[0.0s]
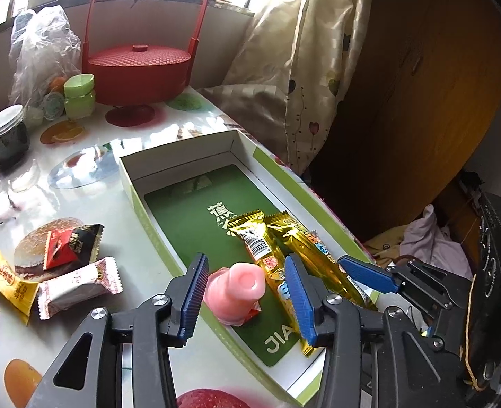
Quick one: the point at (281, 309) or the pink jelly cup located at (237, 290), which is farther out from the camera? the point at (281, 309)
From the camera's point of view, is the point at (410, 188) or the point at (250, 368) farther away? the point at (410, 188)
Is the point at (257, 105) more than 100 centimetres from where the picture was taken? no
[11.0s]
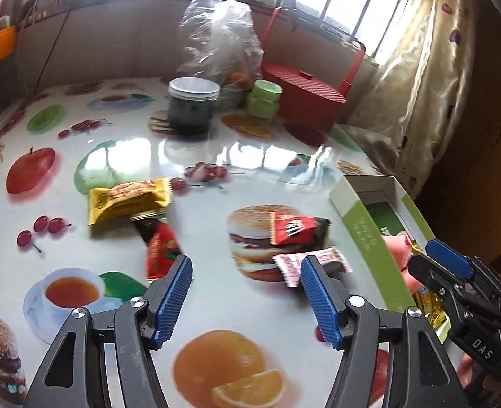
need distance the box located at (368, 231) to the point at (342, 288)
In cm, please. 15.3 centimetres
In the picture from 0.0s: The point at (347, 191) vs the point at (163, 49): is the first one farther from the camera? yes
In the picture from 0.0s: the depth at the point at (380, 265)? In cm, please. 69.1 centimetres
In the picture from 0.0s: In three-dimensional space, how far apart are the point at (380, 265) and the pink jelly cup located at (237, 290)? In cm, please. 78.9 centimetres
